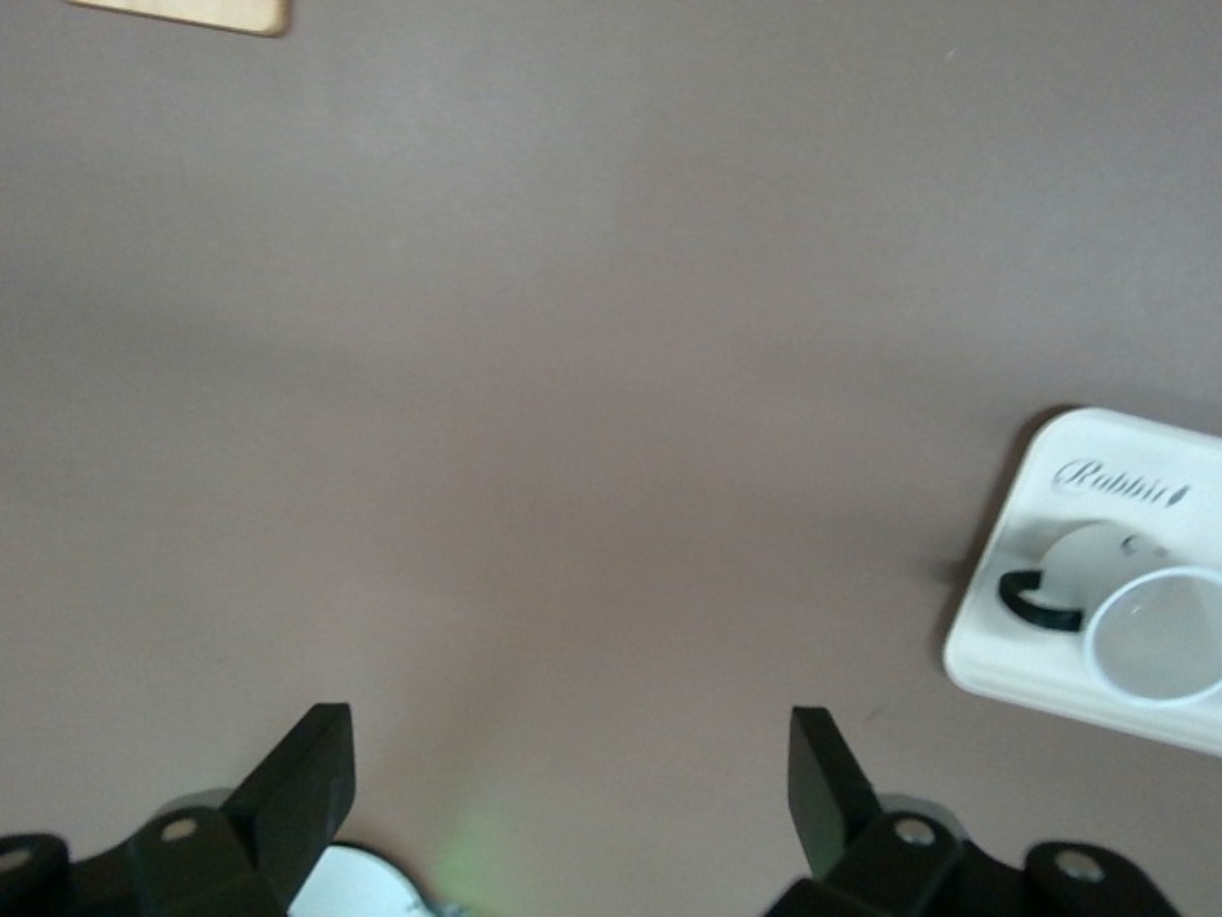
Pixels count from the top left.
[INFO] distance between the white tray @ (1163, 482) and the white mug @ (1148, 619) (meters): 0.096
